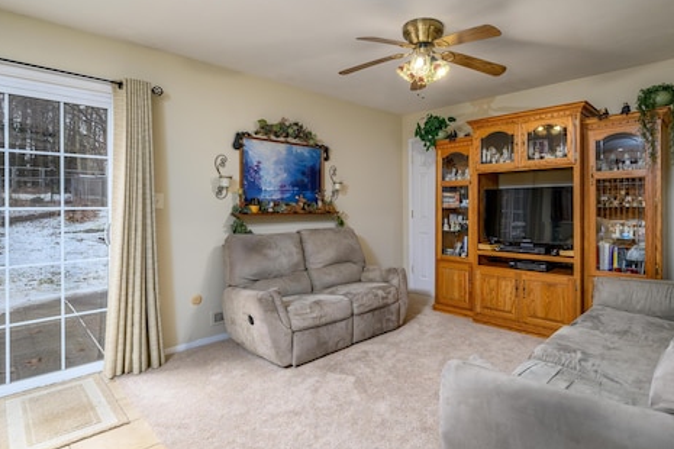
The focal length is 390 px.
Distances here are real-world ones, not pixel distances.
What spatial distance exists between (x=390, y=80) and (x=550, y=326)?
9.41ft

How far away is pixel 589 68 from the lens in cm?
339

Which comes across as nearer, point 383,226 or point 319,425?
point 319,425

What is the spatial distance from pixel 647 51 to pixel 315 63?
9.34 feet

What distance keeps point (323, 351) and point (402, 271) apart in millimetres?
1222

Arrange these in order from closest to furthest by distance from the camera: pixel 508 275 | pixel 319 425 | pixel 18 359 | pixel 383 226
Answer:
pixel 319 425
pixel 18 359
pixel 508 275
pixel 383 226

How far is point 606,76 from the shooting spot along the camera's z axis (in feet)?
11.5

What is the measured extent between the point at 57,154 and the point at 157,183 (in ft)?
2.22

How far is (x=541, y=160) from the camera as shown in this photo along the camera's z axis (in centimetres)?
360

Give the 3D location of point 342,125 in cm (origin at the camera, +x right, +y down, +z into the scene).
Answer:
(9, -122, 477)

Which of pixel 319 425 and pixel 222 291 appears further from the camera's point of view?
pixel 222 291

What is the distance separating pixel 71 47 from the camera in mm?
3109

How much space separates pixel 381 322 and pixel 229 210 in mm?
1812

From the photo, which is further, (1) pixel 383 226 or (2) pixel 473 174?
(1) pixel 383 226

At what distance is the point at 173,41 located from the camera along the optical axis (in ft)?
10.6

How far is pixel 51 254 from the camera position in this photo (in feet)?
10.4

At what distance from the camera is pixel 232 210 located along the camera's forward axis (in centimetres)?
394

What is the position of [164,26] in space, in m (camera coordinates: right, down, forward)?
(-1.23, -1.45, 2.98)

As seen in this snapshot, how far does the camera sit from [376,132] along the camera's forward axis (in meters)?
5.12

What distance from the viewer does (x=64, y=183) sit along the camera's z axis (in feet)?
10.5

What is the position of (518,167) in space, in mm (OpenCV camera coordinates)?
(1836, -579, 3754)

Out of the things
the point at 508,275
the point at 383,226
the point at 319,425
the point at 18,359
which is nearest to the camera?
the point at 319,425

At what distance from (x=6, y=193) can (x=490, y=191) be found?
4.14m
